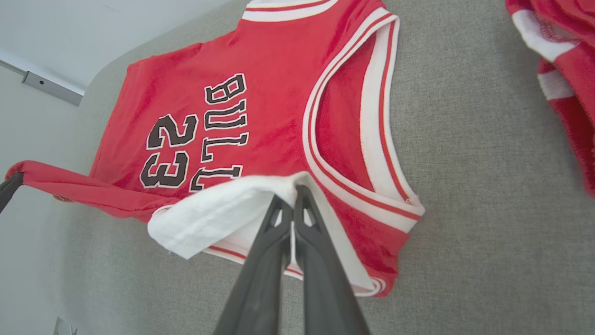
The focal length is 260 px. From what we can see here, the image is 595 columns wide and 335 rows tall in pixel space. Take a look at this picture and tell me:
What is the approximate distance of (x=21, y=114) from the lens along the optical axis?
2.425 feet

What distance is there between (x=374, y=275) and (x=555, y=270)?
94 millimetres

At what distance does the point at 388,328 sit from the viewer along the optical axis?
0.16 meters

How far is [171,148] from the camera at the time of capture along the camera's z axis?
291 mm

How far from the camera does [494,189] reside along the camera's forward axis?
0.485 ft

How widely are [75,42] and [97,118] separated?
447 millimetres

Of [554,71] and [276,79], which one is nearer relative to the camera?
[554,71]

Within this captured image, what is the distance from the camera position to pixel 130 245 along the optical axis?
297 mm

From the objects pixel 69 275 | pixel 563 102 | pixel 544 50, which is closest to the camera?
pixel 544 50

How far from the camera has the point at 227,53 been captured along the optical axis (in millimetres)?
291

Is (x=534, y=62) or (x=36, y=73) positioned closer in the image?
(x=534, y=62)

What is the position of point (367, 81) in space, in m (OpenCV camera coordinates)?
(0.055, -0.067, 0.199)

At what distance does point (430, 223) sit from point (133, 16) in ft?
2.40

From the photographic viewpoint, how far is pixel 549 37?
114 mm

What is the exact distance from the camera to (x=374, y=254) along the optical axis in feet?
0.55

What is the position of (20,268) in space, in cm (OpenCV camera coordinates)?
(-83.2, 30.4, 74.6)

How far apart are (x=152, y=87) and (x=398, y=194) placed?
33.4 cm

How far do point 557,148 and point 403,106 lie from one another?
0.295 feet

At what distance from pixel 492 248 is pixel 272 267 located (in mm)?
141

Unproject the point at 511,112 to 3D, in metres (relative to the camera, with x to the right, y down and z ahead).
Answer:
(0.130, -0.034, 0.152)

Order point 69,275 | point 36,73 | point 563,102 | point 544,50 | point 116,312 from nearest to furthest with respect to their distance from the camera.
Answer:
point 544,50 → point 563,102 → point 116,312 → point 69,275 → point 36,73

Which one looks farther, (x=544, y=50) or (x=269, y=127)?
(x=269, y=127)

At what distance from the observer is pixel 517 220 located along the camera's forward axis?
14.0 centimetres
